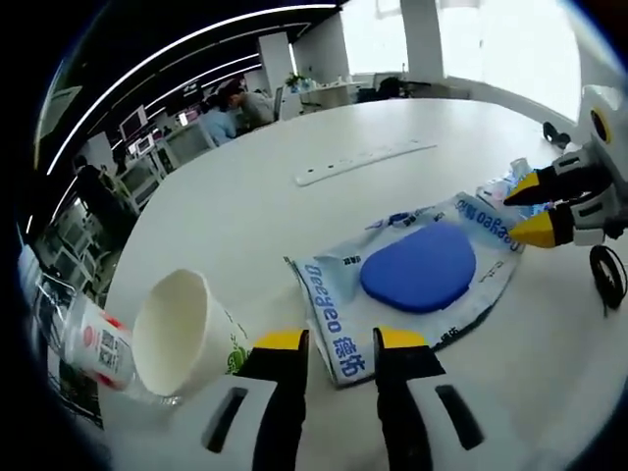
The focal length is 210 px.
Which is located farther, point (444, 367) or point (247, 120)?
point (247, 120)

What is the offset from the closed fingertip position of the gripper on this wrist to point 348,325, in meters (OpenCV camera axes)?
(0.013, 0.009, 0.015)

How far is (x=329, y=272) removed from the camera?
0.169m

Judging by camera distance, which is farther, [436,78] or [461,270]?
[436,78]

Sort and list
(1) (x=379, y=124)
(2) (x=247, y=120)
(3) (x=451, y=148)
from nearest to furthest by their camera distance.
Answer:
(3) (x=451, y=148), (1) (x=379, y=124), (2) (x=247, y=120)

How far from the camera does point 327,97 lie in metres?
2.998

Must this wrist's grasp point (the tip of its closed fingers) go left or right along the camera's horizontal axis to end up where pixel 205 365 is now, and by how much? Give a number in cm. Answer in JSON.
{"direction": "left", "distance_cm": 5.6}

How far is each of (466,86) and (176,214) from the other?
2742mm

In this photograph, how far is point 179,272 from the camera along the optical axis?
0.326ft

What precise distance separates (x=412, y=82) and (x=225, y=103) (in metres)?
2.082

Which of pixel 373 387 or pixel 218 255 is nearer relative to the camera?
pixel 373 387

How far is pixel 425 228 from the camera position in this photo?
18.9 cm

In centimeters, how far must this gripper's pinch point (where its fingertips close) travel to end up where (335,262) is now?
6.1

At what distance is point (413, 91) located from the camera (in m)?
1.904

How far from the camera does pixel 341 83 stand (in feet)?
8.244

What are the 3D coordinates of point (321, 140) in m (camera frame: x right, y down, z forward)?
(-0.030, -0.238, 0.447)

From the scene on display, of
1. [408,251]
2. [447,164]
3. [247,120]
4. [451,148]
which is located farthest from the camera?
[247,120]

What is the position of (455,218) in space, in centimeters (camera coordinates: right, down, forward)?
(12.9, -2.5, 19.2)

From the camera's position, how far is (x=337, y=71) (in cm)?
337.5

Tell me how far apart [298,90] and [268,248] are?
3104 mm

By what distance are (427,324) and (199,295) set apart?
0.493 feet

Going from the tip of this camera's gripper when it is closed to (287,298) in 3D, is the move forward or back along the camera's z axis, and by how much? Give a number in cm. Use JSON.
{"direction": "forward", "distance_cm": 4.9}

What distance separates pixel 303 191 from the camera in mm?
291

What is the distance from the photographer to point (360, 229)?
0.219 metres

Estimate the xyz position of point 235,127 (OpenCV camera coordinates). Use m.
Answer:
(-0.947, -1.102, 1.603)

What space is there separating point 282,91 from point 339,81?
1.477 meters

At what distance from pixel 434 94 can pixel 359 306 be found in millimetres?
2505
